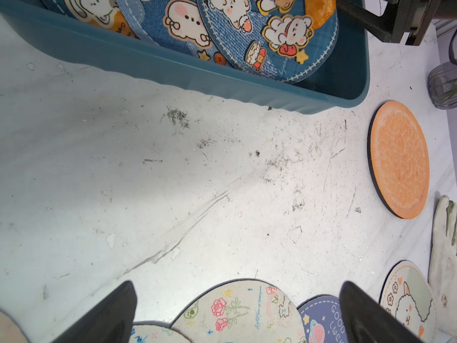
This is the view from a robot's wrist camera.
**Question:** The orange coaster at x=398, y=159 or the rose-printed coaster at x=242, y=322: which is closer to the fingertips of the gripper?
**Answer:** rose-printed coaster

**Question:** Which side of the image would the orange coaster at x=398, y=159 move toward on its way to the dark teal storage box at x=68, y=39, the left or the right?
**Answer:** left

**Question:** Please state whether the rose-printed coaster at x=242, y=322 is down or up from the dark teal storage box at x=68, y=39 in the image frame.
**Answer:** down

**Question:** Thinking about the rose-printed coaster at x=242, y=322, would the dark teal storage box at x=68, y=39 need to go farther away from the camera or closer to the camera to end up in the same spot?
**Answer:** farther

